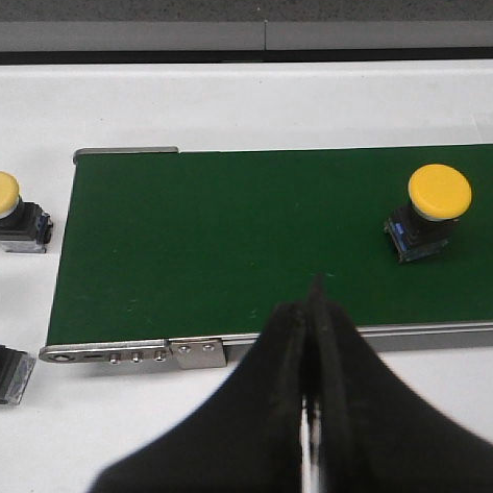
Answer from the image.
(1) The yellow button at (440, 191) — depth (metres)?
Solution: 0.320
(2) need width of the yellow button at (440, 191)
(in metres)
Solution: 0.038
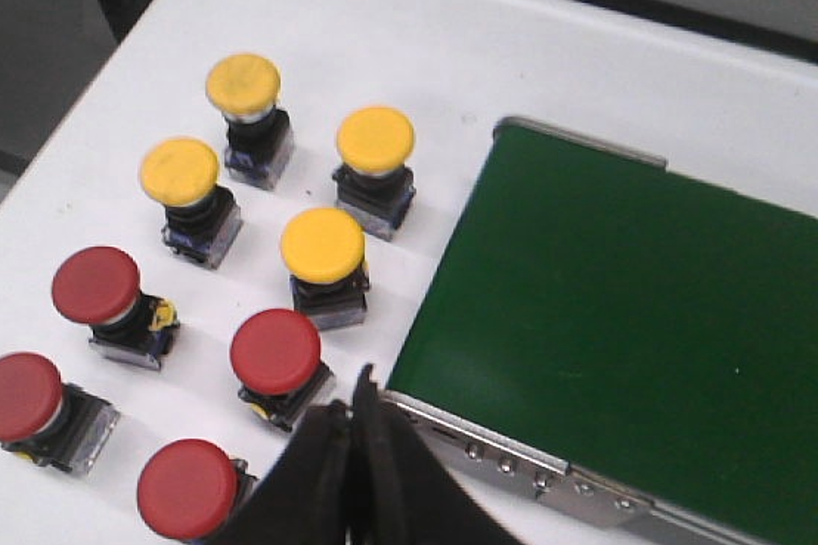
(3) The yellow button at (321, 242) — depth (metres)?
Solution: 0.324
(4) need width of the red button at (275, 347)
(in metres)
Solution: 0.037
